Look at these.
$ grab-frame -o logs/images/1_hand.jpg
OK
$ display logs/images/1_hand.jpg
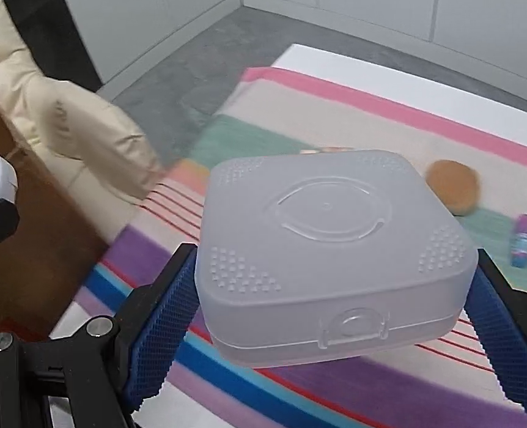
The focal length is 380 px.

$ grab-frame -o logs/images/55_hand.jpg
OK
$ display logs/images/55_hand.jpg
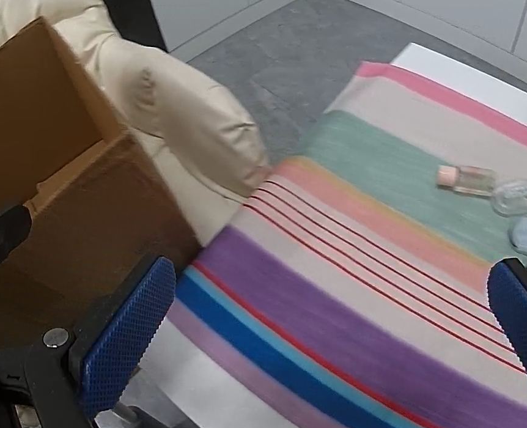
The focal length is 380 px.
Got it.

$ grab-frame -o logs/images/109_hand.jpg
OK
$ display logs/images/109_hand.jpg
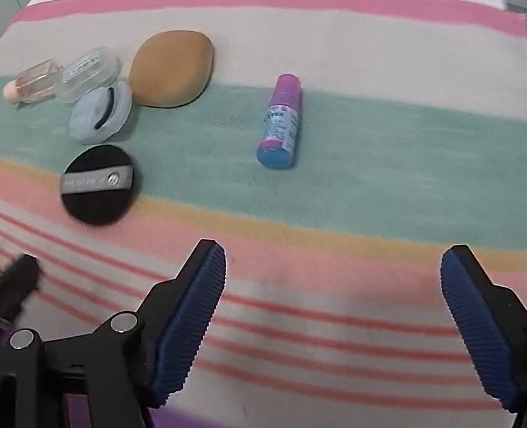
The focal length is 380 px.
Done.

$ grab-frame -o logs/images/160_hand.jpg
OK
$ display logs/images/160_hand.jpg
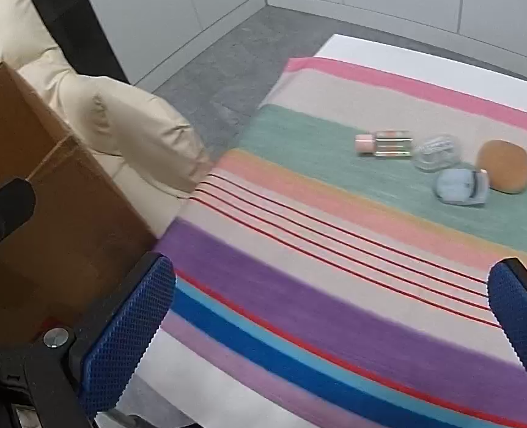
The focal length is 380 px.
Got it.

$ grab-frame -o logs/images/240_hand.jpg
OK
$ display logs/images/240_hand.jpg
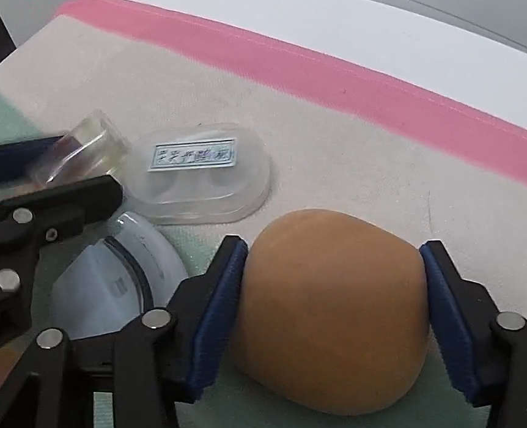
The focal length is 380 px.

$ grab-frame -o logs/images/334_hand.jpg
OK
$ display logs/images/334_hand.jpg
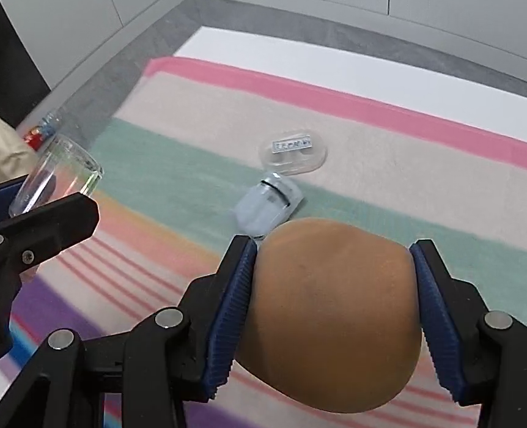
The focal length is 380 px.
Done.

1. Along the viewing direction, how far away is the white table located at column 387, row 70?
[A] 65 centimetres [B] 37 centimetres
B
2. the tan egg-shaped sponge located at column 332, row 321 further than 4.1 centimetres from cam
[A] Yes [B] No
A
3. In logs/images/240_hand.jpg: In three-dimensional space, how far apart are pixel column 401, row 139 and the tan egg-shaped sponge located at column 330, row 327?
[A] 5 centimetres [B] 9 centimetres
B
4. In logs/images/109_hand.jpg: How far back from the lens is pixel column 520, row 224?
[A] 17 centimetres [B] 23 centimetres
A
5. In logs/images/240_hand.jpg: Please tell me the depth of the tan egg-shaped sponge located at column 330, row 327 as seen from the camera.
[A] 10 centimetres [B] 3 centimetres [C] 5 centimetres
A
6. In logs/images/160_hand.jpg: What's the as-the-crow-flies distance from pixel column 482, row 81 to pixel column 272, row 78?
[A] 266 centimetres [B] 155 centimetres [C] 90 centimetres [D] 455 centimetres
C
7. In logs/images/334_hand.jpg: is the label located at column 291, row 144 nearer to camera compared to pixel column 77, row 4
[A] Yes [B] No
A
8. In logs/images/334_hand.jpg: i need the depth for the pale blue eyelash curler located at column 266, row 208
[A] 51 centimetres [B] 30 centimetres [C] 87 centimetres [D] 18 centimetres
B
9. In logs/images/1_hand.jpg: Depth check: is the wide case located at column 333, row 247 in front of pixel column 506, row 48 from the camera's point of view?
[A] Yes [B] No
A
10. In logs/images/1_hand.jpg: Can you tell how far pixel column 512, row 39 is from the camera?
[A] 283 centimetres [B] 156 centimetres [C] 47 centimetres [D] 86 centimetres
D
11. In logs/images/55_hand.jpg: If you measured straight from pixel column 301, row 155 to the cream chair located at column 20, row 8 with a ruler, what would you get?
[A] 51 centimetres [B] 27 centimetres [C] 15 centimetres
A
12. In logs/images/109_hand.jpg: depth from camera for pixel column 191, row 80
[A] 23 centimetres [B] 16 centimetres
A
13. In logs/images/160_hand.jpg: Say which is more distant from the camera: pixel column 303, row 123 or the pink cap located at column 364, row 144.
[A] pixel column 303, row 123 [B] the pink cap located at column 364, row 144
A
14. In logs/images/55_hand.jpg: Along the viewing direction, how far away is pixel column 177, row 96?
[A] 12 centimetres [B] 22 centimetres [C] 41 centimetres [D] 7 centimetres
C
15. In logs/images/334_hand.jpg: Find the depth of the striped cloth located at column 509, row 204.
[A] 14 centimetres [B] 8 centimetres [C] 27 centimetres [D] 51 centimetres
C
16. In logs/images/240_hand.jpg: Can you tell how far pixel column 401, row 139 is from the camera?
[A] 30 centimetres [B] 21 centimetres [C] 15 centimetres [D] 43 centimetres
C
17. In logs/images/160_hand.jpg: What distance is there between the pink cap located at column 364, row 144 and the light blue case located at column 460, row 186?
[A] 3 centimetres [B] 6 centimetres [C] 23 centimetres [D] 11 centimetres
D
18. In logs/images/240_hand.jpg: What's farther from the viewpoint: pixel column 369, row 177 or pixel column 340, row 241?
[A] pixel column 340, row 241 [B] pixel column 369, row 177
B
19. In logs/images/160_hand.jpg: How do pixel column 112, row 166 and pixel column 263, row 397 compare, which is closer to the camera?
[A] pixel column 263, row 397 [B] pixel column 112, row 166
A
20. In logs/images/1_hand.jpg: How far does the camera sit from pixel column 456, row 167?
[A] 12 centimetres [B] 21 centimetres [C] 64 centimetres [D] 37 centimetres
D
